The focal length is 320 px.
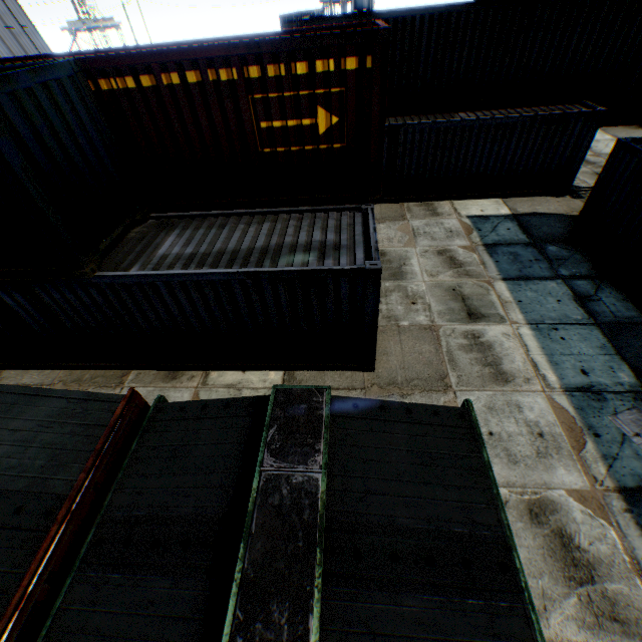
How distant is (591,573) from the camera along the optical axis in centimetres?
484

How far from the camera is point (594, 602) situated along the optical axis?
15.1 ft

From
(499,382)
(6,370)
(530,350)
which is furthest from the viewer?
(6,370)

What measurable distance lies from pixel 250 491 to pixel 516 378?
6.91 metres

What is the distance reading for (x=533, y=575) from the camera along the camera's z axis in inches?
192

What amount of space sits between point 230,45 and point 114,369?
7.70m

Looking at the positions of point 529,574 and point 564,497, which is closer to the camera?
point 529,574

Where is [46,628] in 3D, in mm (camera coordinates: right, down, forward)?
(-1865, 2090, 2182)

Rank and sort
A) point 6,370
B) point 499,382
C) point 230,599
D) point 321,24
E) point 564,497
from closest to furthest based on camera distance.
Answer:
point 230,599, point 564,497, point 499,382, point 6,370, point 321,24

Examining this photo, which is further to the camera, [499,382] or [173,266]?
[499,382]

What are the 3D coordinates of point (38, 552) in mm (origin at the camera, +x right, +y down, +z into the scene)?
(-2203, 1804, 2504)

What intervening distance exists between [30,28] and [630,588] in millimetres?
46443

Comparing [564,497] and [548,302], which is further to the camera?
[548,302]

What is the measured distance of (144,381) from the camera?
317 inches

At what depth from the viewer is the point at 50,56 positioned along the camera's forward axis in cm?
786

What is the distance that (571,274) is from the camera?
972 cm

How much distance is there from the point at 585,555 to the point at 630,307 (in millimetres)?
6799

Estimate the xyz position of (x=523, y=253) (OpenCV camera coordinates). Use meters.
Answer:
(6.71, -2.25, 10.66)

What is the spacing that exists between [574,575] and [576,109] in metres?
14.7

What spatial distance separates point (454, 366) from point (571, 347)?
9.58 feet

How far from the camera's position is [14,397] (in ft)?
11.1

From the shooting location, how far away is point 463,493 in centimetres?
254

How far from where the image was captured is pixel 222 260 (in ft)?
21.1
